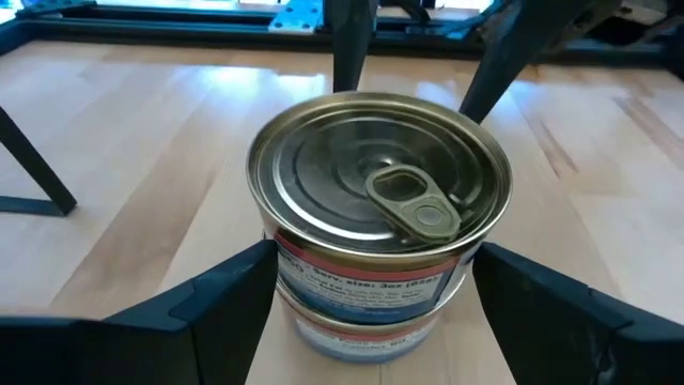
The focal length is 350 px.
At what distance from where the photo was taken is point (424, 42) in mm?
370

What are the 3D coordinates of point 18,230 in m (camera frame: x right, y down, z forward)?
(-0.193, 0.020, 0.203)

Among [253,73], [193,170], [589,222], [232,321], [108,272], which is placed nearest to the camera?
[232,321]

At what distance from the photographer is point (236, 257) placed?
0.09m

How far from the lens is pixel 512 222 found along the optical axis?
0.21m

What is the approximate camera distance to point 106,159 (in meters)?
0.25

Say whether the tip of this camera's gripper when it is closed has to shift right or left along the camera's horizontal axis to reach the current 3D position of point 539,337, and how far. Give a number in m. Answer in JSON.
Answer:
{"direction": "right", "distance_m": 0.034}

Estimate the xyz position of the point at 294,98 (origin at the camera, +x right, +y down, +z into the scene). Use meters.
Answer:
(-0.047, -0.090, 0.322)

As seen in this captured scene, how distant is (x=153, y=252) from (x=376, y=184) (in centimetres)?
14.9

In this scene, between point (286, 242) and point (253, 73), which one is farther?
point (253, 73)

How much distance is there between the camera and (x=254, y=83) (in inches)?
13.48

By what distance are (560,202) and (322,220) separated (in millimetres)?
199

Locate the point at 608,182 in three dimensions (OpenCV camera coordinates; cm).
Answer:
(18.8, -1.0, 24.4)

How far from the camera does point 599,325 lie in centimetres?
6.2

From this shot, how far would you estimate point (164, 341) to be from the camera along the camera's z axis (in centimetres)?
4.8

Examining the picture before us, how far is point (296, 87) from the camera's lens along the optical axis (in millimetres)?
338

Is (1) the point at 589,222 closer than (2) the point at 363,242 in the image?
No

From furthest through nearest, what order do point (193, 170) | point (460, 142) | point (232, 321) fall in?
1. point (193, 170)
2. point (460, 142)
3. point (232, 321)

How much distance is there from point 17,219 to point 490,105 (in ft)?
0.89

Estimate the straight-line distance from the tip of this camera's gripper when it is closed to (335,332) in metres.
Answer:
0.03

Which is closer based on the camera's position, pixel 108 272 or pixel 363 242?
pixel 363 242

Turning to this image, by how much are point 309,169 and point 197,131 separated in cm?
20.8

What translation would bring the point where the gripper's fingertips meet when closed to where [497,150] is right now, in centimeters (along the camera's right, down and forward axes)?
(4.0, -3.4, 0.4)

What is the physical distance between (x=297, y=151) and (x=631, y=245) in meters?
0.21

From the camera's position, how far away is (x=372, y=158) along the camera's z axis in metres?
0.12

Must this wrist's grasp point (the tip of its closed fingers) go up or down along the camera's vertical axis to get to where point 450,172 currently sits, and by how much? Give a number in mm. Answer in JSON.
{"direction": "up", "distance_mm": 27}

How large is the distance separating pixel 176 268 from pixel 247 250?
118 millimetres
